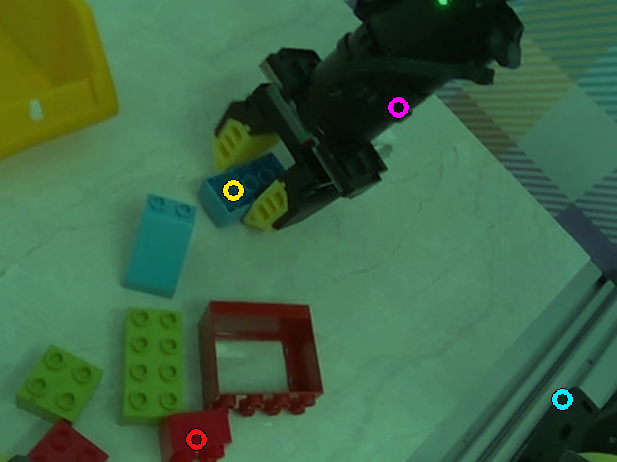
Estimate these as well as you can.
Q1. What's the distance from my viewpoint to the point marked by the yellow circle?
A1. 403 mm

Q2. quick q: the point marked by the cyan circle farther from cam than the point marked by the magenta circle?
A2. yes

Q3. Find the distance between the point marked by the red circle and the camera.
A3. 291 mm

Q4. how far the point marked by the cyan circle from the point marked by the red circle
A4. 293 mm

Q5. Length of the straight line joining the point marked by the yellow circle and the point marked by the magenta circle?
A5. 130 mm

